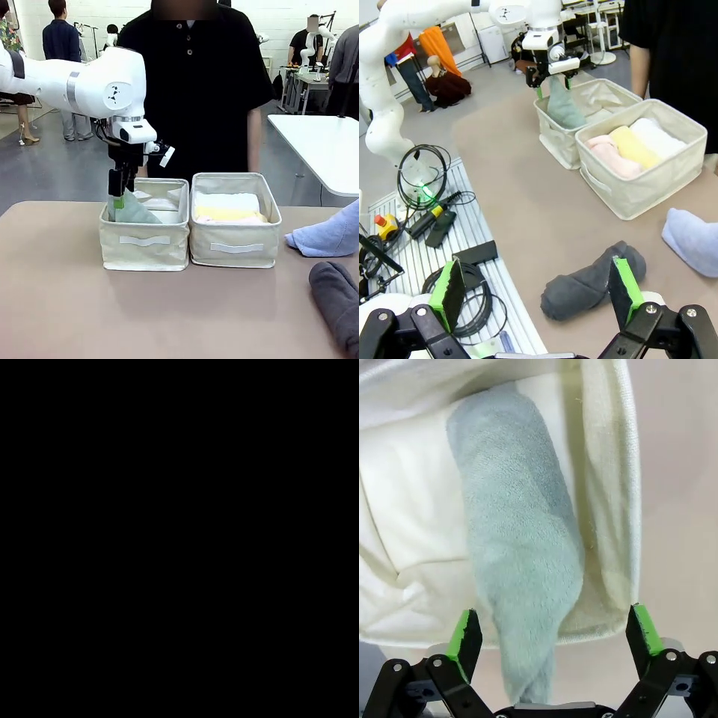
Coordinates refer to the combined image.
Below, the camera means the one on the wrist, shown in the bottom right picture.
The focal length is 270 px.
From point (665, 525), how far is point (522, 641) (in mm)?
251

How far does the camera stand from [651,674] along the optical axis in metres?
0.082

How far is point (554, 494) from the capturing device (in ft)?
0.633

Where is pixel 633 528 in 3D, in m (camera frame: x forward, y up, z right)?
(0.163, 0.006, 0.060)

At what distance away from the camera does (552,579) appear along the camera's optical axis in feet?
0.502

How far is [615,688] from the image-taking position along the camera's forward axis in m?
0.459

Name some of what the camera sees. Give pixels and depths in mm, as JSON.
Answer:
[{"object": "pale teal-green cone towel", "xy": [522, 546], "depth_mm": 161}]

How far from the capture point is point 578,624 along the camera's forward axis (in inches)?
8.22

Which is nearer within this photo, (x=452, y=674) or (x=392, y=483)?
(x=452, y=674)

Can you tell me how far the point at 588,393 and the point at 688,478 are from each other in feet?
0.637

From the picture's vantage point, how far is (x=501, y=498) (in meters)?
0.177

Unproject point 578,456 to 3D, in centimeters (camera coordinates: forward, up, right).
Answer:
(25.9, 8.2, 4.0)

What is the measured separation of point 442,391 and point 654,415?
0.213 metres

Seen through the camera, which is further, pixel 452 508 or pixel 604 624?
pixel 452 508

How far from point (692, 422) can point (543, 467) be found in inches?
7.71

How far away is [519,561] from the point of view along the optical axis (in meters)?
0.157

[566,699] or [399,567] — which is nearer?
[399,567]

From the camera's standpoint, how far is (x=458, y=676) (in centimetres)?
8.7
